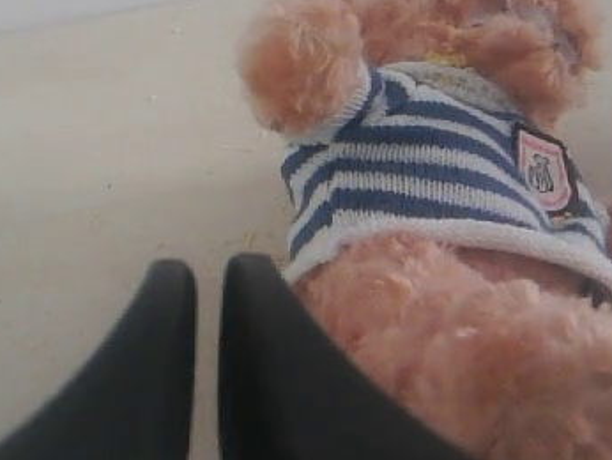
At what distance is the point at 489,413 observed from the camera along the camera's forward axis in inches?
8.26

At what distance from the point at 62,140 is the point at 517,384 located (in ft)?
1.274

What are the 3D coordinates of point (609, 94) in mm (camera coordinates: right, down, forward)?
(170, -77, 509)

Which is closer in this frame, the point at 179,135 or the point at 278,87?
the point at 278,87

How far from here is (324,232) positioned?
0.319m

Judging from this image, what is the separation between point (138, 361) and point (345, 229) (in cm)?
21.9

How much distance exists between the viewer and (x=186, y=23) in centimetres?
64.5

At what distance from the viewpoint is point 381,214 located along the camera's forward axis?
31.0cm

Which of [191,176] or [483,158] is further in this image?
[191,176]

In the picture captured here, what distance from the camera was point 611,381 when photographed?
0.664 feet

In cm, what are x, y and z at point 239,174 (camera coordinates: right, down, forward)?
(-3.7, -3.1, 48.2)

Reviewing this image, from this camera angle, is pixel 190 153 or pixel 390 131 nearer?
pixel 390 131

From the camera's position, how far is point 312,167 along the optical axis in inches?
13.52

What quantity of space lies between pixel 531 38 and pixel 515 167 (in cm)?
5.5

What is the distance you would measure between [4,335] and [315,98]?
0.641 ft

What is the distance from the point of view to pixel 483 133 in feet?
1.138

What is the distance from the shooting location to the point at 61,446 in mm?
75

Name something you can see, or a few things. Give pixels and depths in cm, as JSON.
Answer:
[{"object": "teddy bear", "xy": [480, 202], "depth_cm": 32.0}]
